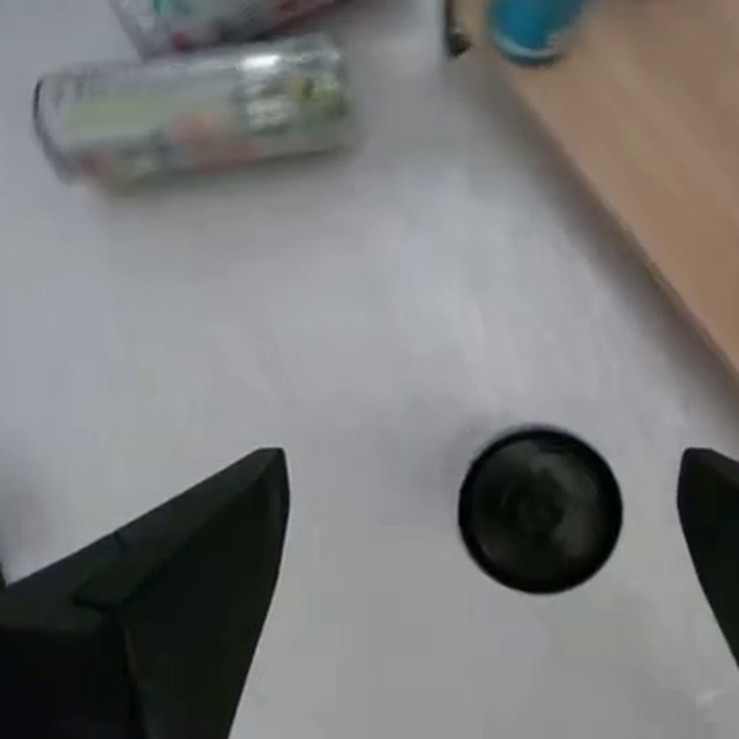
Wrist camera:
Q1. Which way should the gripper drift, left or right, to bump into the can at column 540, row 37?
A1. right

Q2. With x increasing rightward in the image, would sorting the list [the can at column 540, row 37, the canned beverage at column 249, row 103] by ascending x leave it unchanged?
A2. no

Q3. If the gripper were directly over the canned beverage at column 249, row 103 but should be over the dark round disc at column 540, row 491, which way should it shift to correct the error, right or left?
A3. right

